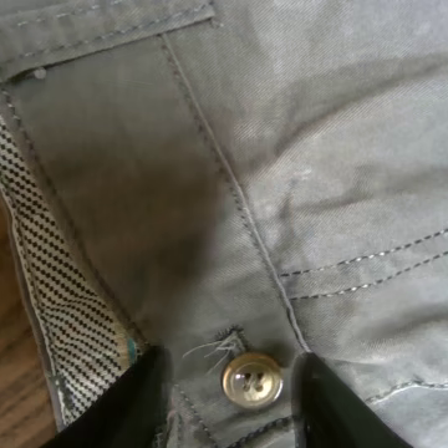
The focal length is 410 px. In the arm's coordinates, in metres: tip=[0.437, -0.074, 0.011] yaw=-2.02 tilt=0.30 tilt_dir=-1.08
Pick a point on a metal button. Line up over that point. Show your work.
Metal button: at (252, 373)
Going straight down, the gripper lands at: (222, 339)
Gap right in the image: about 0.008 m
Gap up in the image: about -0.010 m
Image right, in the arm's axes = (cos(yaw), sin(yaw)) = (cos(-2.02), sin(-2.02)) = (-0.434, -0.901)
Image up, in the arm's axes = (-sin(yaw), cos(yaw)) = (0.901, -0.434)
Move = gap right * image right + gap up * image up = 0.008 * (-0.434, -0.901) + (-0.010) * (0.901, -0.434) = (-0.012, -0.003) m
Target = tip + move = (0.437, -0.074) + (-0.012, -0.003) = (0.425, -0.077) m
Length of the move = sqrt((-0.012)^2 + (-0.003)^2) = 0.012 m
Lined up already (within 0.02 m)? 0.012 < 0.02, so yes
